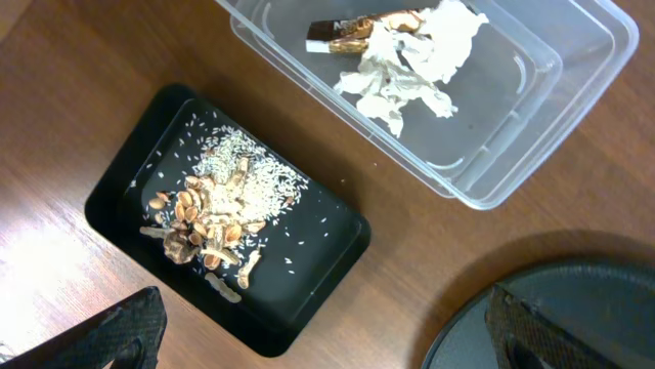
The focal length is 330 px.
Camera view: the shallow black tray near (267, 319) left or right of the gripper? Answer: Left, as far as I can tell.
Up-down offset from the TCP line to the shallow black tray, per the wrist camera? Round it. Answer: Jog 24 centimetres down.
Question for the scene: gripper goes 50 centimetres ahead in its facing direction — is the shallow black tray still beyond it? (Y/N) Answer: N.
